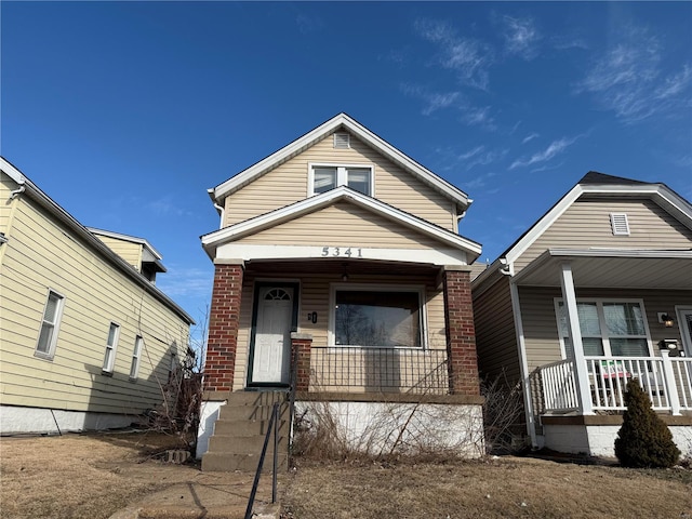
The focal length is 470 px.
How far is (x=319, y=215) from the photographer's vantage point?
8.50 metres

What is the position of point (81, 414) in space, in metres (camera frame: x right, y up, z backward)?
(-6.27, -3.68, -11.04)

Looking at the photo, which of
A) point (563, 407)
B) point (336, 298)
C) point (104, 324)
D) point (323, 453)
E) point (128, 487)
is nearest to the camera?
point (128, 487)

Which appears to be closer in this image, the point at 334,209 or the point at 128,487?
the point at 128,487

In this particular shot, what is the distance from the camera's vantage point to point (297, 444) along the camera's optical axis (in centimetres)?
656

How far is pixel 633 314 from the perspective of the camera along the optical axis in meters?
10.3

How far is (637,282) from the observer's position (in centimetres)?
994

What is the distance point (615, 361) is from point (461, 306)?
2821 mm

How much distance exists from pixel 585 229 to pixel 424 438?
6683 mm

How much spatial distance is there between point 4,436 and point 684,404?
1256 cm

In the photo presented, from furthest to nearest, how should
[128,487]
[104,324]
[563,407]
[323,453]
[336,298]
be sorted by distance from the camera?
1. [104,324]
2. [336,298]
3. [563,407]
4. [323,453]
5. [128,487]

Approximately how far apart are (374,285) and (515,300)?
3050mm

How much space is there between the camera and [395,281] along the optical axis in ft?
32.1

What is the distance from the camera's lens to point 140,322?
14.5 meters

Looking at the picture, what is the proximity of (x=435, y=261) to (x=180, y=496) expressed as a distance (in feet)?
18.1

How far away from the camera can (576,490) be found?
16.0ft

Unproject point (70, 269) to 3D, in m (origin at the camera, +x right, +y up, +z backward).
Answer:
(-6.27, -0.23, -10.61)

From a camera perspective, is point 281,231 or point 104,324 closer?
point 281,231

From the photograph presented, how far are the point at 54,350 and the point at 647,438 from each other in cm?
1095

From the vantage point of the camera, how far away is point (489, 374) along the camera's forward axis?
466 inches

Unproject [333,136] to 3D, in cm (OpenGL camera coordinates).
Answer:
(-29, 290, -1098)

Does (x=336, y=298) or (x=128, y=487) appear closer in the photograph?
(x=128, y=487)

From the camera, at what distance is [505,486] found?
4.96 m
